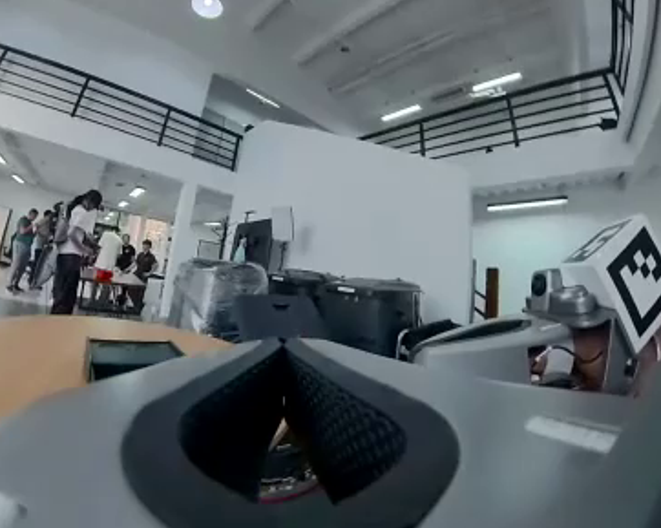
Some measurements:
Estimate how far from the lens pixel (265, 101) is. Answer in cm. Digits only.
582.8

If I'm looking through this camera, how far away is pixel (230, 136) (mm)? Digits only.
4841

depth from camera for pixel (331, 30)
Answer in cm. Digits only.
473.7

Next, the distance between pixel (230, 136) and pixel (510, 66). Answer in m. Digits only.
6.828

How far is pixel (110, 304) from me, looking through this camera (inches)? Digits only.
159.1

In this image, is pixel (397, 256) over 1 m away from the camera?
Yes.

